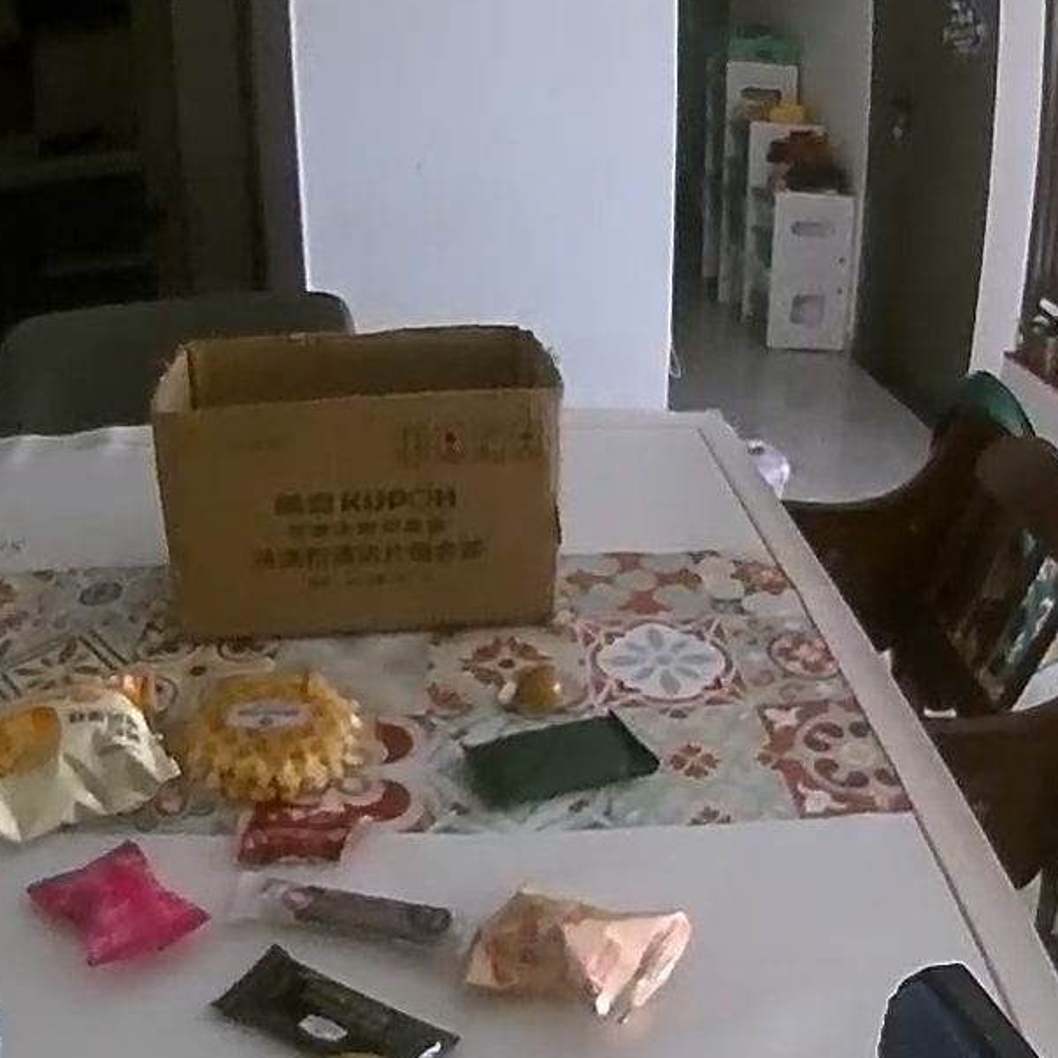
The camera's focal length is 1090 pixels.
In this image, is the cardboard box at (355, 479) narrower than 10 centimeters?
[a] No
[b] Yes
=> a
Range to the black wrapper at (335, 1023)?
[a] 23 centimeters
[b] 40 centimeters
=> b
depth from camera for the cardboard box at (355, 479)
[a] 60 centimeters
[b] 31 centimeters
[c] 114 centimeters
[d] 16 centimeters
=> a
